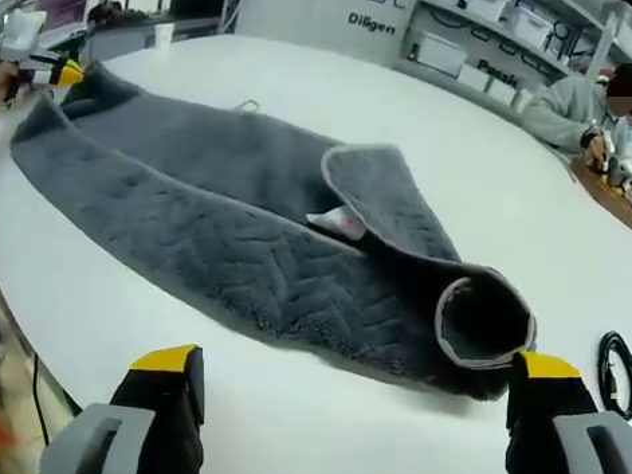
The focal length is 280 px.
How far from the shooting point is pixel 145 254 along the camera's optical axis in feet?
0.558

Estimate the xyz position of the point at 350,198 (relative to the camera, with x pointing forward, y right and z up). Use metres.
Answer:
(0.226, 0.028, 0.031)

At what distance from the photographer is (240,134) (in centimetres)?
31.3

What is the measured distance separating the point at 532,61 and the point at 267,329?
301.7 centimetres

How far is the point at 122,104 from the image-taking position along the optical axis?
338 mm

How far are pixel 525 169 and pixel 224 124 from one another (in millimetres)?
595

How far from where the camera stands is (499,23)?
1309mm

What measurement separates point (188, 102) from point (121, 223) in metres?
0.267

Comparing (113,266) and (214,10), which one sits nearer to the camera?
(113,266)

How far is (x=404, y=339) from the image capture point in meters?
0.156

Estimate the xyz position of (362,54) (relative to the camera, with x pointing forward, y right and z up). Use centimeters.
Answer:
(229.1, 41.3, 175.3)

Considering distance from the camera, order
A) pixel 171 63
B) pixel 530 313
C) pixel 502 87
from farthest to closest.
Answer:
pixel 502 87 → pixel 171 63 → pixel 530 313

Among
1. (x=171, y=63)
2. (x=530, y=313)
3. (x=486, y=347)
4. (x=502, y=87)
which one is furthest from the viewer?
(x=502, y=87)

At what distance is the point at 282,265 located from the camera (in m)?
0.180

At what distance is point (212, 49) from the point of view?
71.9 centimetres

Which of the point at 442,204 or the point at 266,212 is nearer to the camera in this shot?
the point at 266,212

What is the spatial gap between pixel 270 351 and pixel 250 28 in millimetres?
3042

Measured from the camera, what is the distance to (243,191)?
236 mm

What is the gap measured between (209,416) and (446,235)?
221mm

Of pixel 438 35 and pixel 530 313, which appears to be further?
pixel 438 35

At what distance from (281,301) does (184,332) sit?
0.204 ft

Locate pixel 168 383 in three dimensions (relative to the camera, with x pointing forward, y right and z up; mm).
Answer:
(74, -49, -47)

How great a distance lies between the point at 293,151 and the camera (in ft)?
0.973
